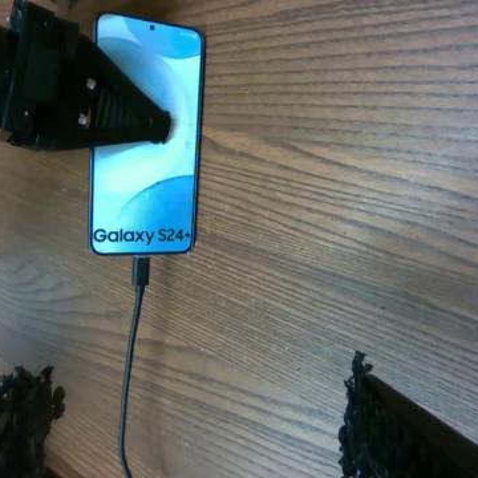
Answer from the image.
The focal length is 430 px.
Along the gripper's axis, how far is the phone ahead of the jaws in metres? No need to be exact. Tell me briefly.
About 0.21 m.
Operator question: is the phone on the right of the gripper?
no
